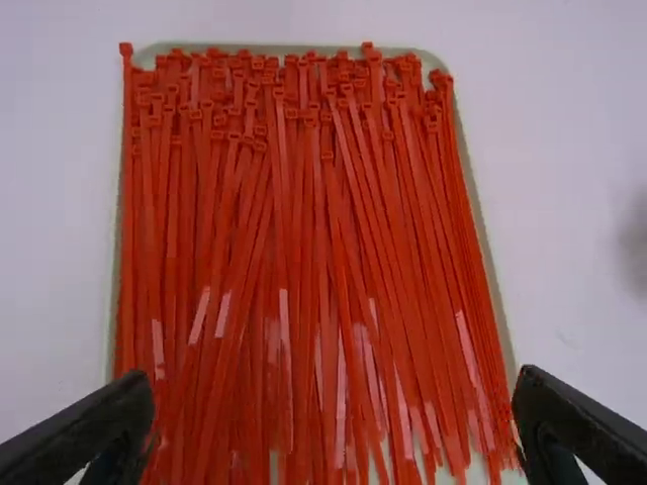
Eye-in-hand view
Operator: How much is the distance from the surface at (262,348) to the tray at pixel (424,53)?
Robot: 281 millimetres
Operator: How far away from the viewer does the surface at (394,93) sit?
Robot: 320 millimetres
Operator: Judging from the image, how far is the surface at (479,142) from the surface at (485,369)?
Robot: 185 millimetres
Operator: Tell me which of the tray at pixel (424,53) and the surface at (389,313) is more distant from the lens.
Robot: the tray at pixel (424,53)
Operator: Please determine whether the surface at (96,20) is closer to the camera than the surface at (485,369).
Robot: no
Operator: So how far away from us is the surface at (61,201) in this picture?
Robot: 267 millimetres
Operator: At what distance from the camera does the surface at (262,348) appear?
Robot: 249 millimetres
